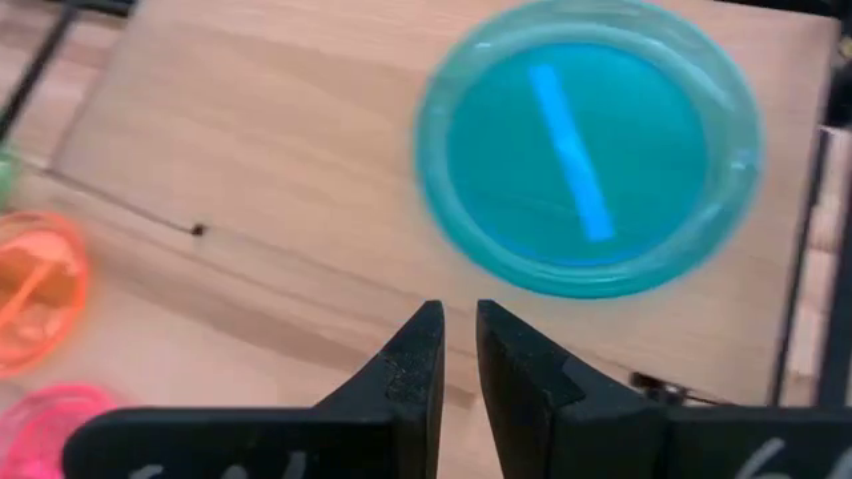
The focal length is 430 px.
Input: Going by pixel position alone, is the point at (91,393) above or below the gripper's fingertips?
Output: Below.
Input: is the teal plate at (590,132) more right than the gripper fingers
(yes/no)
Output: Yes.
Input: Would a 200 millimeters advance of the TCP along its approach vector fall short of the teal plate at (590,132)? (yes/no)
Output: No.
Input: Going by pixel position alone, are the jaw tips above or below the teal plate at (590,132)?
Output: Below.
